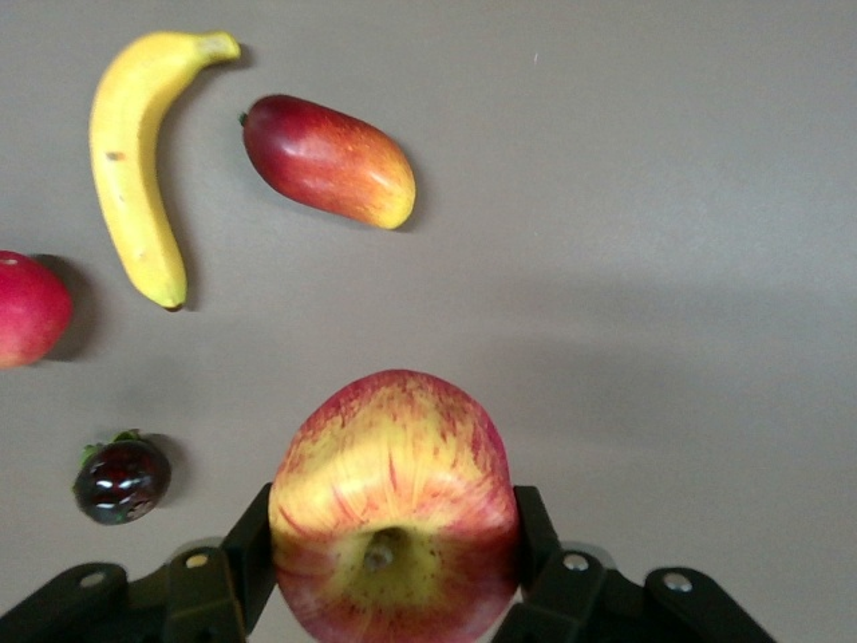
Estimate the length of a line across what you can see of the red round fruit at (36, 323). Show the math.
Actual span ≈ 6.9 cm
Edges: (36, 260), (36, 361)
Span in the image = 361 − 260 = 101 px
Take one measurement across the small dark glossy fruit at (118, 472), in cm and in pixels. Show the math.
Actual span ≈ 5.7 cm
Edges: (106, 445), (138, 517)
Span in the image = √((138 − 106)² + (517 − 445)²) = 79 px
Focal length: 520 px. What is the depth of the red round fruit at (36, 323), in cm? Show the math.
Depth = focal length × actual span / span in the image = 520 × 6.9 / 101 = 35.5 cm
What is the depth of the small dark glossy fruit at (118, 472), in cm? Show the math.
Depth = focal length × actual span / span in the image = 520 × 5.7 / 79 = 37.5 cm
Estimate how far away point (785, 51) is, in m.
0.365
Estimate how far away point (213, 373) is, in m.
0.398
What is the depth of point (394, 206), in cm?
34.0
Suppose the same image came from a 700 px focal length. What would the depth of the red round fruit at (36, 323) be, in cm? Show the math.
Depth = focal length × actual span / span in the image = 700 × 6.9 / 101 = 47.8 cm
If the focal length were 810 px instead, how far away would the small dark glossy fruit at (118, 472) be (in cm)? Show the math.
Depth = focal length × actual span / span in the image = 810 × 5.7 / 79 = 58.4 cm
